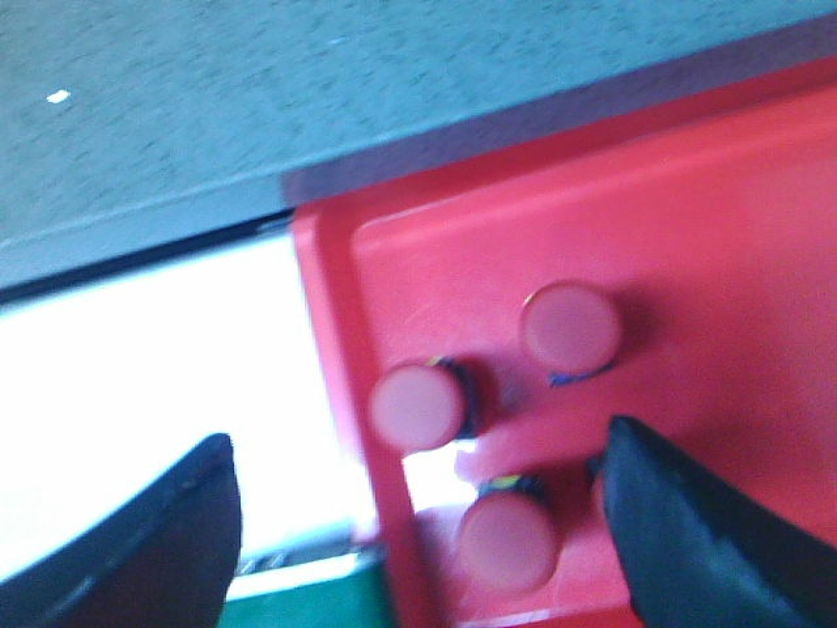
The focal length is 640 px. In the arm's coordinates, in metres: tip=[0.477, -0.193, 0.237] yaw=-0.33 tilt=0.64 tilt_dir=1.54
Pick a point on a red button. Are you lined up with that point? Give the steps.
Red button: pixel (570, 323)
Going straight down, the gripper lands at: (516, 465)
Error right in the image: about 0.029 m
Error up in the image: about 0.050 m
Image right, in the arm's axes = (cos(yaw), sin(yaw)) = (cos(-0.33), sin(-0.33)) = (0.946, -0.324)
Image up, in the arm's axes = (-sin(yaw), cos(yaw)) = (0.324, 0.946)
Move = error right * image right + error up * image up = 0.029 * (0.946, -0.324) + 0.050 * (0.324, 0.946) = (0.044, 0.038) m
New position = tip + move = (0.477, -0.193) + (0.044, 0.038) = (0.521, -0.155) m
Length of the move = sqrt(0.044^2 + 0.038^2) = 0.058 m
Lined up (within 0.02 m)? 0.058 >= 0.02, so no
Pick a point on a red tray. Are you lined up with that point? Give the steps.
Red tray: pixel (699, 216)
Going straight down, the gripper lands at: (516, 465)
Error right in the image: about 0.094 m
Error up in the image: about 0.112 m
Image right, in the arm's axes = (cos(yaw), sin(yaw)) = (cos(-0.33), sin(-0.33)) = (0.946, -0.324)
Image up, in the arm's axes = (-sin(yaw), cos(yaw)) = (0.324, 0.946)
Move = error right * image right + error up * image up = 0.094 * (0.946, -0.324) + 0.112 * (0.324, 0.946) = (0.125, 0.075) m
New position = tip + move = (0.477, -0.193) + (0.125, 0.075) = (0.602, -0.118) m
Length of the move = sqrt(0.125^2 + 0.075^2) = 0.146 m
Lined up (within 0.02 m)? 0.146 >= 0.02, so no
